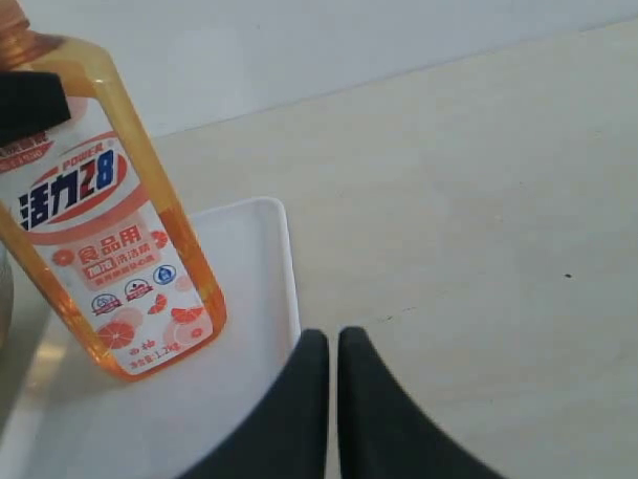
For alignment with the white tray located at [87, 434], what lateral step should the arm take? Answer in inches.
6.0 left
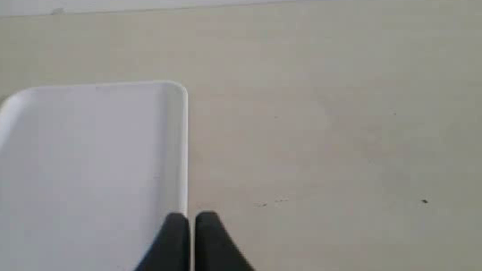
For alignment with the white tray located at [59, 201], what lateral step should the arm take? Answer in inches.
4.5 left
